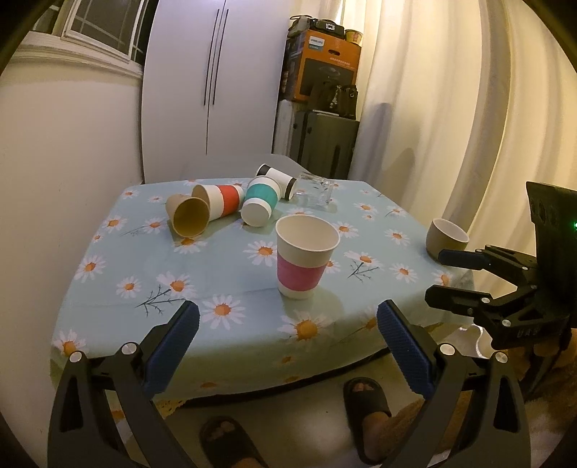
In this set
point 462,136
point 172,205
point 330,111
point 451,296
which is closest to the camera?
point 451,296

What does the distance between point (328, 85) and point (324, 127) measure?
0.923 feet

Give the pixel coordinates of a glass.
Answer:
[317,189]

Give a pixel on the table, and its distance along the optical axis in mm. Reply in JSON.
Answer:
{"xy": [119, 274], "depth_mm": 259}

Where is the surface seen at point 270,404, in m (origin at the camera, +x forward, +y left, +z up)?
(0.483, 0.053, -0.442)

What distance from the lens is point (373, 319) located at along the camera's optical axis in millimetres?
285

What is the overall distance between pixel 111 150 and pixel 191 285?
3.617ft

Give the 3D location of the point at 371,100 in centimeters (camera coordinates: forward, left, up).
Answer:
(106.0, -48.3, 83.4)

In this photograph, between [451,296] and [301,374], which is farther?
[301,374]

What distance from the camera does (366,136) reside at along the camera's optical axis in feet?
3.807

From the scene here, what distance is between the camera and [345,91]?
1.109 meters

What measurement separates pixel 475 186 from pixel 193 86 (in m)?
1.710

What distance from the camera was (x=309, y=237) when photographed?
282mm

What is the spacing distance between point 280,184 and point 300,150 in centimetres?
92.7

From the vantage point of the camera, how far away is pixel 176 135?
1.310 m

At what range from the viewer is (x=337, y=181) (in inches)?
28.38

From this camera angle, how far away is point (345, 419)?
0.455 meters

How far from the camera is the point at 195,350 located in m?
0.203

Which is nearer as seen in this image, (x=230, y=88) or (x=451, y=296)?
(x=451, y=296)
